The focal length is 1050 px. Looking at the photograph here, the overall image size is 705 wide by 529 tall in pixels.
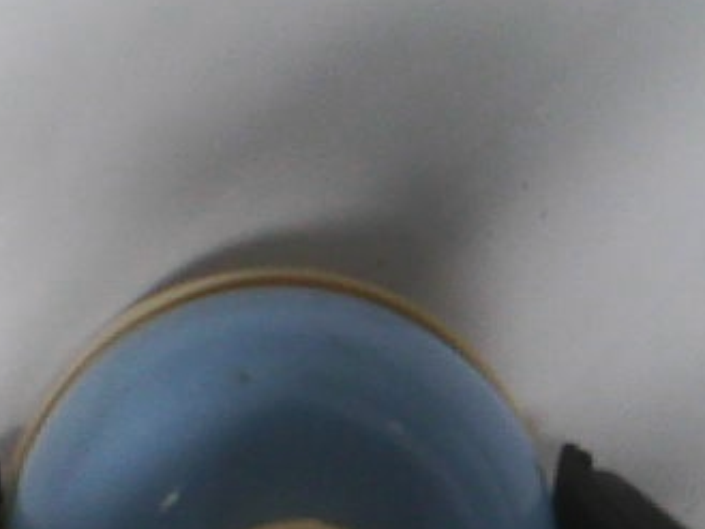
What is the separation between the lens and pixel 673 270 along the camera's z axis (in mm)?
141

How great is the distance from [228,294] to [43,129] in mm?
42

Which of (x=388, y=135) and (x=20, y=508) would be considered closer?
(x=20, y=508)

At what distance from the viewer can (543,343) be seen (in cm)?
13.8

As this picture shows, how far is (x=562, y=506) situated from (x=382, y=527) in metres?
0.023

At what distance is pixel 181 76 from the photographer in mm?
134

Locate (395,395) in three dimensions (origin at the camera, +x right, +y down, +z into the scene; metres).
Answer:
(0.004, 0.013, 0.101)

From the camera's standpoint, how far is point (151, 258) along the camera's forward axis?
13.3 centimetres

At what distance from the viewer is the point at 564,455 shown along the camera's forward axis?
135mm

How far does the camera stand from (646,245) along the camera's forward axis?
0.460 ft

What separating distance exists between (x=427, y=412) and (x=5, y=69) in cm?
7.1

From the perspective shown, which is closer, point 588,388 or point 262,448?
point 262,448

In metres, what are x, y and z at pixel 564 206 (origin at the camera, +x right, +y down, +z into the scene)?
(0.027, -0.007, 0.139)

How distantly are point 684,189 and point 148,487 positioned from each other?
0.082 m

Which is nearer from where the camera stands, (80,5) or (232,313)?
(232,313)

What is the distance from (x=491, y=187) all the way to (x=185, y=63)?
0.043 metres

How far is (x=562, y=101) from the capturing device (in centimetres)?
14.0

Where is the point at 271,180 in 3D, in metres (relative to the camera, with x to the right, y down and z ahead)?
(-0.010, -0.011, 0.135)

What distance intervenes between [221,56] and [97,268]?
3.1cm

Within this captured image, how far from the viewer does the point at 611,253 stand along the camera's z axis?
0.458 feet

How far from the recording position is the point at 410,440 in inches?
3.95
